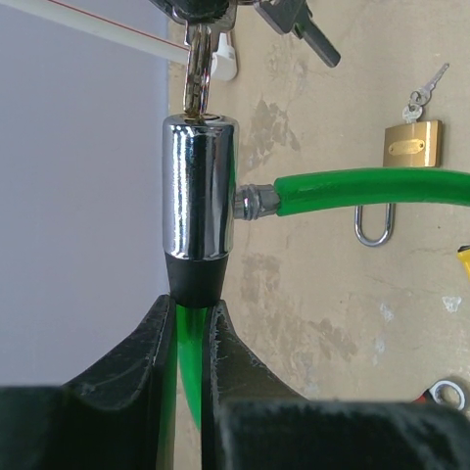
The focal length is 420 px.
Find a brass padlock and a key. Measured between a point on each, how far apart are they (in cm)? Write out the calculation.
Brass padlock: at (412, 139), depth: about 41.5 cm
Key: at (421, 95), depth: about 42.2 cm
Difference across the image: about 4.8 cm
Depth difference = 42.2 - 41.5 = 0.7 cm
Distance = sqrt(difference across the image^2 + depth difference^2) = sqrt(4.8^2 + 0.7^2) = 4.9 cm
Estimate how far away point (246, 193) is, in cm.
12.5
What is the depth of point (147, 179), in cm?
83.4
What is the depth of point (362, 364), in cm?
46.8
